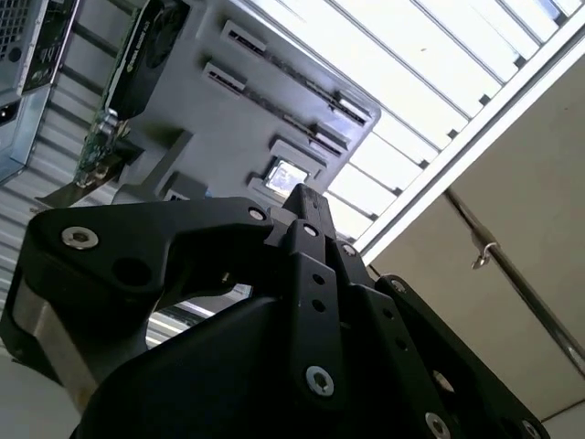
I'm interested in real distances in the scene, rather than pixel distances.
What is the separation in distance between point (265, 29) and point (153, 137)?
14.5cm

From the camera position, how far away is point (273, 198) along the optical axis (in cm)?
37.7

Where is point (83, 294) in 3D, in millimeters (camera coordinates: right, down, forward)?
(-38, 14, 66)

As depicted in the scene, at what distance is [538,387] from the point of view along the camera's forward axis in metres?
1.974

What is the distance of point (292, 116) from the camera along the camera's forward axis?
0.337 metres

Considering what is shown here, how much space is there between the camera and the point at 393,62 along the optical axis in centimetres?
32.1

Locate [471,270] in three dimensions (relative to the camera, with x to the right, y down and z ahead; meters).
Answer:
(0.749, 0.215, 1.500)

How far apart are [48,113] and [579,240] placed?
69.68 inches

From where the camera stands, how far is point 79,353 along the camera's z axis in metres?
0.063

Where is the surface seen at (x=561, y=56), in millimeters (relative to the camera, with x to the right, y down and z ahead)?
(244, -147, 323)

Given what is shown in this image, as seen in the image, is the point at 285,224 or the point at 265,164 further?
the point at 265,164

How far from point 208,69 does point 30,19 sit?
0.397 feet

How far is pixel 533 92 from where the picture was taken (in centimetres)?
33.8

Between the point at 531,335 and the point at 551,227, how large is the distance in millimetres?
653

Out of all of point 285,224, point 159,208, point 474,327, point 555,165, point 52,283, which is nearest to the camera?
point 52,283

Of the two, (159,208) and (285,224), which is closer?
(159,208)

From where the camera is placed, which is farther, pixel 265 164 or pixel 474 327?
pixel 474 327

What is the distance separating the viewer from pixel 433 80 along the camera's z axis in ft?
1.081

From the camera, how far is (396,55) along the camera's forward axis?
0.317m

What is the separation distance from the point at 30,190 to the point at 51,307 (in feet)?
1.304

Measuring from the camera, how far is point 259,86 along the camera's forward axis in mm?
322

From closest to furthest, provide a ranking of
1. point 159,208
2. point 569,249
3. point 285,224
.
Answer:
1. point 159,208
2. point 285,224
3. point 569,249

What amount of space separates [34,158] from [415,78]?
0.383m
